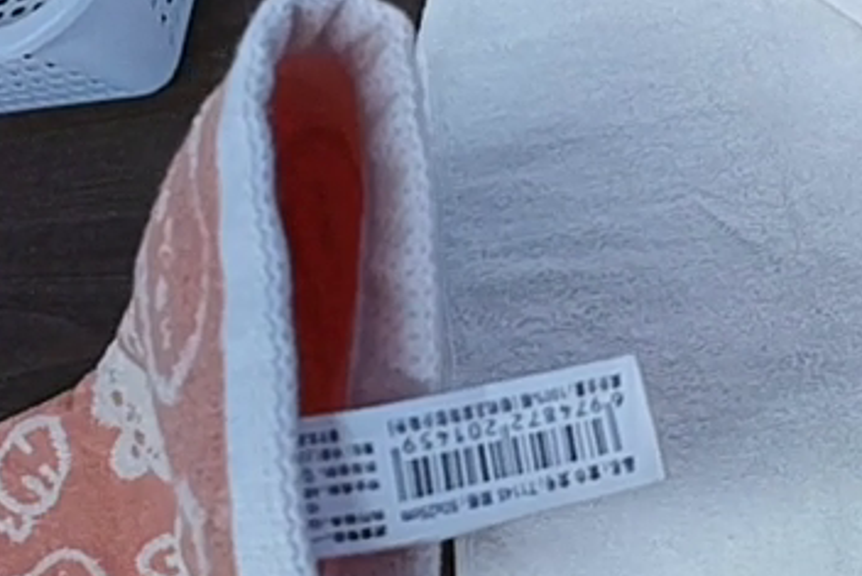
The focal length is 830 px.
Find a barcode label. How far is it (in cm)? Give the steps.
Pixel: (432, 469)
Edge pixels: (464, 391), (490, 523)
Size in the image = sqrt((490 - 464)**2 + (523 - 391)**2) = 135 px
Physical size ~ 1.6 cm
Distance from the camera = focal length * physical size / size in the image = 830 * 1.6 / 135 = 9.8 cm
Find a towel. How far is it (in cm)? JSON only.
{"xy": [735, 155], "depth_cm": 25.2}
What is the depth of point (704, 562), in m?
0.225
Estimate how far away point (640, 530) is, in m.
0.234
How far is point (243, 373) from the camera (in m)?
0.088
